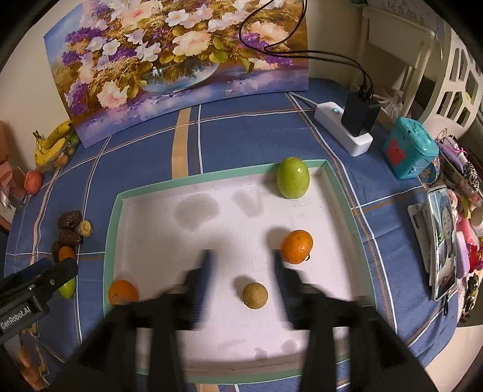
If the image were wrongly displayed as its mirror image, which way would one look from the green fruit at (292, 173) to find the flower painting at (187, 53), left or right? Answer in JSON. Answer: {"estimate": "right"}
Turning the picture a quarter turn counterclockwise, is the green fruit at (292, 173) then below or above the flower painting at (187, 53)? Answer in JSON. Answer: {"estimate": "above"}
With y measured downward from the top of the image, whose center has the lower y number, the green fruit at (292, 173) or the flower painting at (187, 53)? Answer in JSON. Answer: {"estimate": "the flower painting"}
